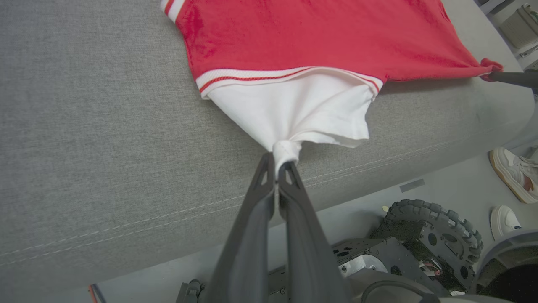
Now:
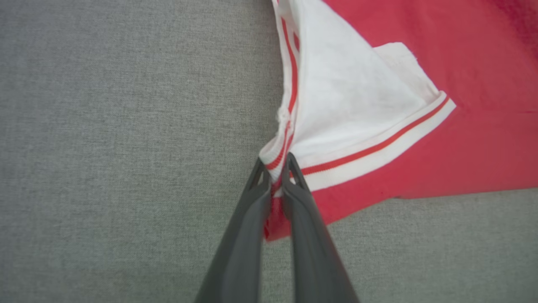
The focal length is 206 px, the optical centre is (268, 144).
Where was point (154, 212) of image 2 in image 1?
[100, 68]
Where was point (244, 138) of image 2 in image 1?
[163, 17]
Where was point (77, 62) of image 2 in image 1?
out of view
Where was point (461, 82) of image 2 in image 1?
out of view
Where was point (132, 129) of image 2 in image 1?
[71, 17]
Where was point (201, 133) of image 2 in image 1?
[129, 16]
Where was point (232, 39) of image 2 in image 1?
out of view
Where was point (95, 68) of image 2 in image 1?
out of view
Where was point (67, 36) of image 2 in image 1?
out of view
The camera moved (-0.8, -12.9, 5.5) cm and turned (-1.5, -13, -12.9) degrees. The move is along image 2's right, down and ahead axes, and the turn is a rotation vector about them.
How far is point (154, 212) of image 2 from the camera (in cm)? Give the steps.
In image 1: (100, 68)
Lens distortion: too large to triangulate
Depth by eye ≈ 12.3 cm
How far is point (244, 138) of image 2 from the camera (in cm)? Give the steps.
In image 1: (163, 17)
Lens distortion: small
With the camera's turn undone = (163, 17) rotated by (1.5, 13, 12.9) degrees = (244, 4)
Shift in y = 4 − 138 = -134 px
Pixels from centre = 4 − 144 = -140 px
Depth = (focal length × move down − pixels from centre × move ahead) / shift = (206 × (-12.9) − (-140) × 5.5) / (-134) = (-2657.4 − (-770)) / (-134) = -1887.4 / (-134) = 14.1 cm
